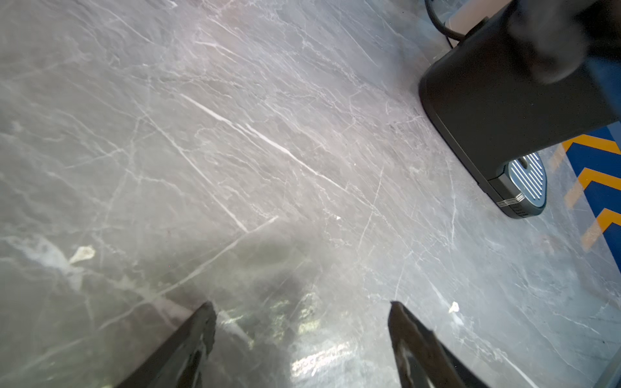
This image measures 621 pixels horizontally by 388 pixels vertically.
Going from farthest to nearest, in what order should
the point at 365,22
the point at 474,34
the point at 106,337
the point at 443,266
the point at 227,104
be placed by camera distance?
the point at 365,22, the point at 474,34, the point at 443,266, the point at 227,104, the point at 106,337

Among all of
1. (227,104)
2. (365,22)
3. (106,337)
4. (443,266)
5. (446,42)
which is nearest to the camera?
(106,337)

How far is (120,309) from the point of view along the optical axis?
9.4 centimetres

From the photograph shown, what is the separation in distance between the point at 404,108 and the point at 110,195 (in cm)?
25.1

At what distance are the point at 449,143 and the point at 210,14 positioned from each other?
0.258 m

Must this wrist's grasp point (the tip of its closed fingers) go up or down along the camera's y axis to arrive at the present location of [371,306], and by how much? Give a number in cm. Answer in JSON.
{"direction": "down", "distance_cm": 2.3}

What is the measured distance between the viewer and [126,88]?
0.120m

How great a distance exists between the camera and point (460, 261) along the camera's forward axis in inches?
7.93

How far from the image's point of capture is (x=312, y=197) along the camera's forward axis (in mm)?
152

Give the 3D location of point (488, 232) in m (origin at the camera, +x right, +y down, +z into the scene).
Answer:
(0.200, 0.042, 0.235)

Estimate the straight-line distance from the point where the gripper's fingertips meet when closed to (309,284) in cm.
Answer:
3.9

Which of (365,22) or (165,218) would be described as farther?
(365,22)

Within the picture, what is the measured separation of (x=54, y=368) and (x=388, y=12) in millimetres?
392

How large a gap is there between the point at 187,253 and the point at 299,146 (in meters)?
0.095

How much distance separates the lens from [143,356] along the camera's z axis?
93 mm

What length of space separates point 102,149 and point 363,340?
0.178m

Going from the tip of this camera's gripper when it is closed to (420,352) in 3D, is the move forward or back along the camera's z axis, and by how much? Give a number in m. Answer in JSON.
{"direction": "back", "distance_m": 0.025}

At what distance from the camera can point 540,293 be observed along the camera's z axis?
0.247 metres

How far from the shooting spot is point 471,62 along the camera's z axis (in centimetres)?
21.2

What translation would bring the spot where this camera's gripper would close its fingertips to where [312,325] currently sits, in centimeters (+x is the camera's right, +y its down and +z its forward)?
(0.5, 2.4, 3.2)

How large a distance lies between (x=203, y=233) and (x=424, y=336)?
0.106 m

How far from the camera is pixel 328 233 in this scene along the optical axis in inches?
5.88

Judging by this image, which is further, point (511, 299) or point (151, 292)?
point (511, 299)

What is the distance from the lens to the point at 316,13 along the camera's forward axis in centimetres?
21.0

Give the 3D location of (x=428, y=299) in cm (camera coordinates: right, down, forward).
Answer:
(9.8, 8.1, 17.1)

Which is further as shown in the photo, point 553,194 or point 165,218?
point 553,194

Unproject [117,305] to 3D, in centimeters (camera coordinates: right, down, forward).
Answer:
(-8.1, 4.7, 9.4)
